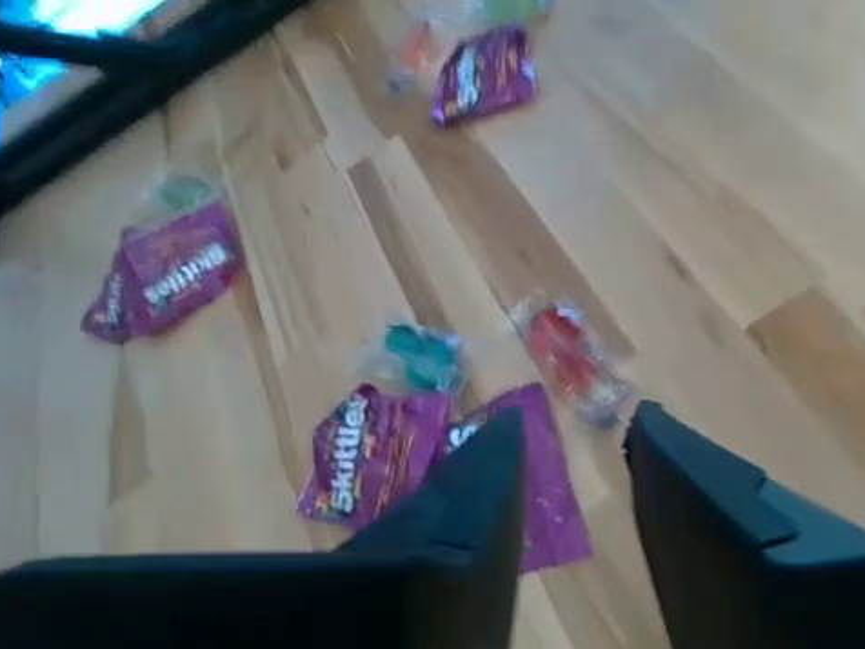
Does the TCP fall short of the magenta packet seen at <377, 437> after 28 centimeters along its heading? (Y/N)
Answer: N
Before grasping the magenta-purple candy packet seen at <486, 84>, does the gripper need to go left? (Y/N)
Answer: Y
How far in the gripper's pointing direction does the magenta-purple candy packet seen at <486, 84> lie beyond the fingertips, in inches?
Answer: 12.6 inches
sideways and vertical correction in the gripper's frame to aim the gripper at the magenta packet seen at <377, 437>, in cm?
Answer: 8.4 centimeters left and 9.8 centimeters down
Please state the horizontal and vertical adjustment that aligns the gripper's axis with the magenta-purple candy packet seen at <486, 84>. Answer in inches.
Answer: 1.4 inches left and 2.7 inches up
